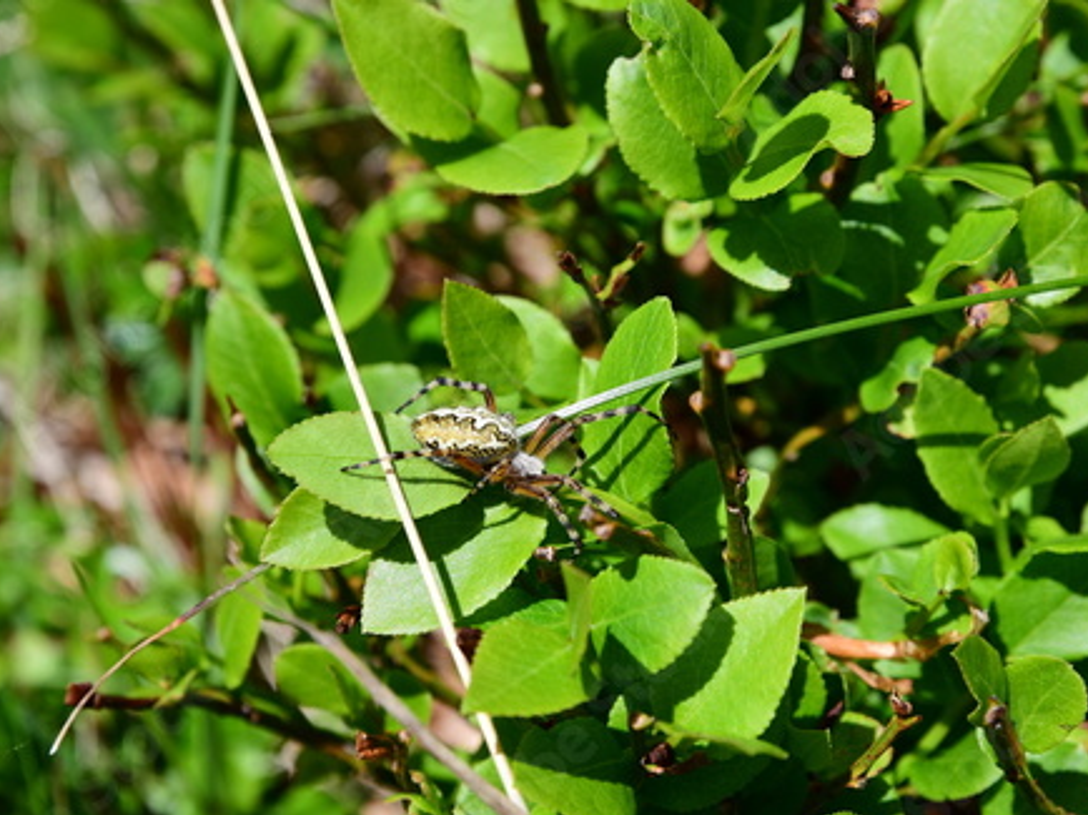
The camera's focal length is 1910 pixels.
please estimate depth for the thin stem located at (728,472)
22.2cm.
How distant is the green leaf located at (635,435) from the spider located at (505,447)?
1.6cm.
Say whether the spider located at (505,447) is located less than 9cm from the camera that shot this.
No.
